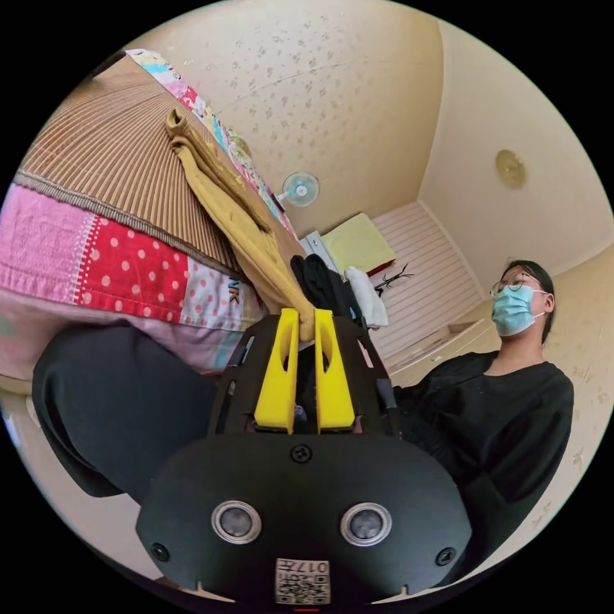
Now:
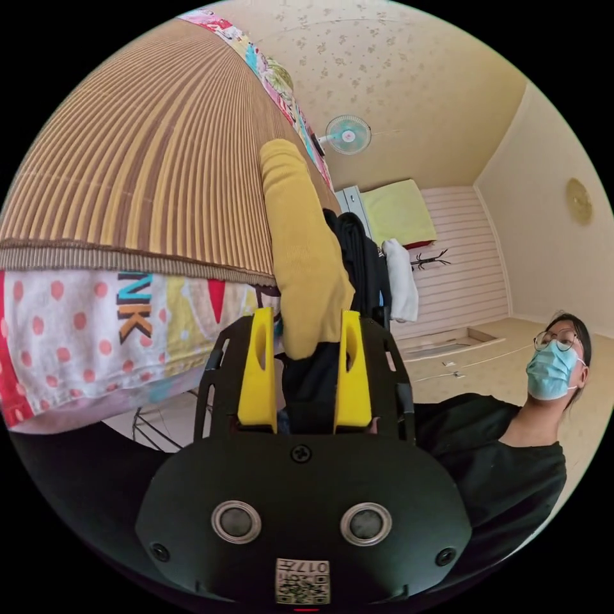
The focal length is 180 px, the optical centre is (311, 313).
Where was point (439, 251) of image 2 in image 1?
[401, 267]
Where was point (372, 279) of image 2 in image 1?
[340, 297]
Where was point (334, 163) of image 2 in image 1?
[294, 216]
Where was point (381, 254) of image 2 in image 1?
[345, 280]
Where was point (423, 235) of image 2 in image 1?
[383, 257]
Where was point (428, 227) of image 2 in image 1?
[386, 249]
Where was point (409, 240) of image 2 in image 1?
[372, 266]
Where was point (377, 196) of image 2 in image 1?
[335, 235]
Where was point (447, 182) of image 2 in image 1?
[393, 205]
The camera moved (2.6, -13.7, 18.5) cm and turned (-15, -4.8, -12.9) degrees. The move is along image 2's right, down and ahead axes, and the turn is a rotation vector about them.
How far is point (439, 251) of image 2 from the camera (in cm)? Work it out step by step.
Match in image 1: (401, 267)
Lens distortion: too large to triangulate
Estimated depth ≈ 251.5 cm
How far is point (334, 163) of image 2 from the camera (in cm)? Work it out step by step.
Match in image 1: (294, 216)
Lens distortion: too large to triangulate
Estimated depth ≈ 184.8 cm
